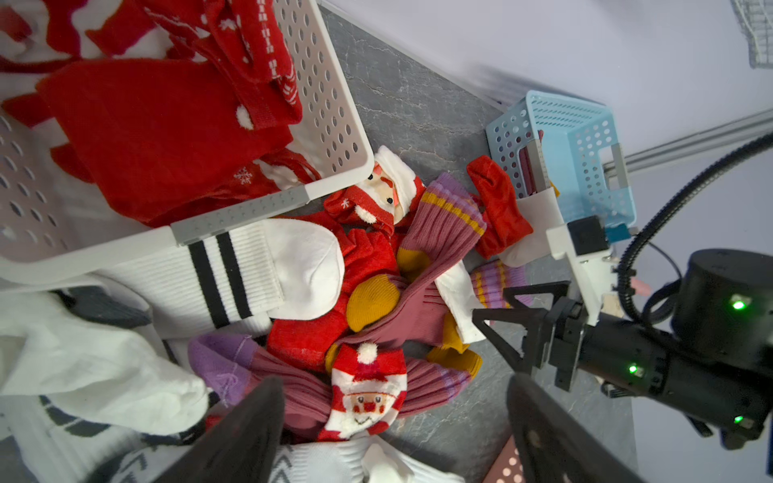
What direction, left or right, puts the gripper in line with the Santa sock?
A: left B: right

A

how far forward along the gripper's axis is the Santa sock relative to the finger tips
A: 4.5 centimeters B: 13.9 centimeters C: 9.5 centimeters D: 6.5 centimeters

C

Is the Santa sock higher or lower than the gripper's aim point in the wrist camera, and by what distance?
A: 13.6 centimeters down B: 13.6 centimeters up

A

